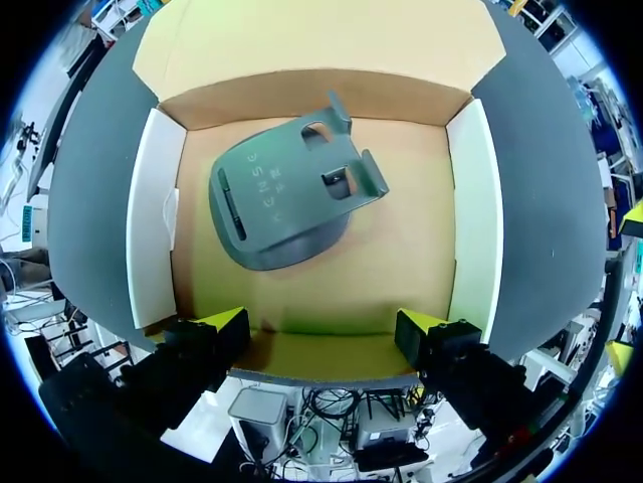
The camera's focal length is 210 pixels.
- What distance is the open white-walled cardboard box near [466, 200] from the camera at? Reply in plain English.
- The open white-walled cardboard box near [466, 200] appears at a camera distance of 9.8 centimetres.
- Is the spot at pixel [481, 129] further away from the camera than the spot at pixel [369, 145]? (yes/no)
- No.
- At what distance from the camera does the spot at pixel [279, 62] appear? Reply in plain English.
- From the lens, the spot at pixel [279, 62] is about 7.8 centimetres away.
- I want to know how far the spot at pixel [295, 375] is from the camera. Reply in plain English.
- In this image, the depth of the spot at pixel [295, 375] is roughly 8.2 centimetres.
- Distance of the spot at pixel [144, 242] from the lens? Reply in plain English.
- The camera is separated from the spot at pixel [144, 242] by 9.8 centimetres.
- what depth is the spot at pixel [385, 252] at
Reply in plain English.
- The range from the camera to the spot at pixel [385, 252] is 11.3 centimetres.
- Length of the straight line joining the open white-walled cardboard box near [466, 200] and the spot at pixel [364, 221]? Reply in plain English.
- The direct distance between the open white-walled cardboard box near [466, 200] and the spot at pixel [364, 221] works out to 6.1 centimetres.
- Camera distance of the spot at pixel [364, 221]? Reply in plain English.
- From the lens, the spot at pixel [364, 221] is about 11.3 centimetres away.
